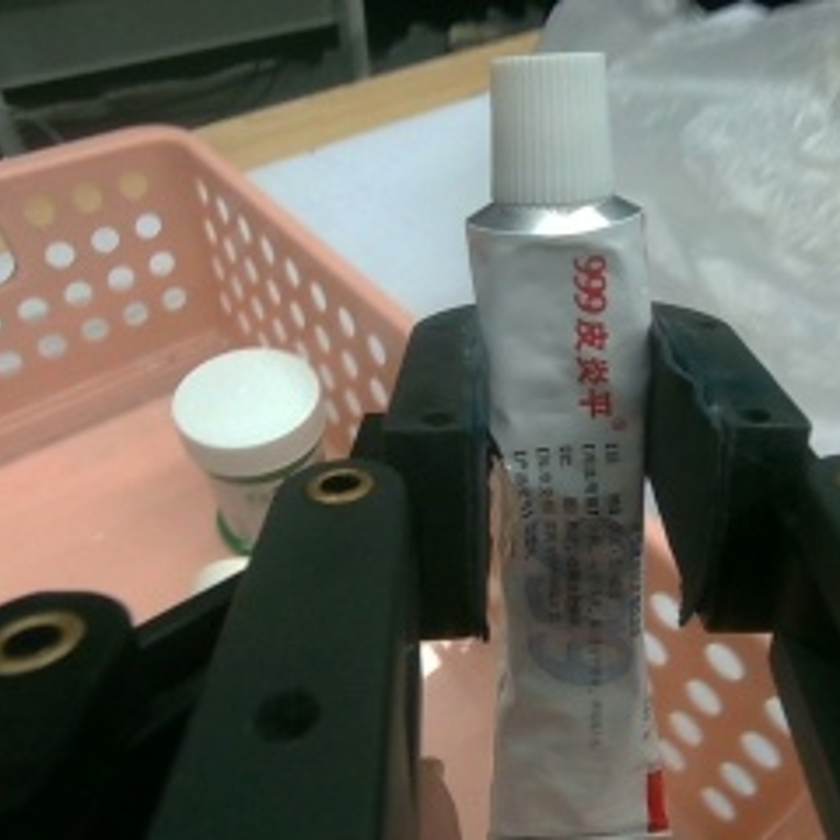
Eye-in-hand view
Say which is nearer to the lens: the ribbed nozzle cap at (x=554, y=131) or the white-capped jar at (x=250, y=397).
The ribbed nozzle cap
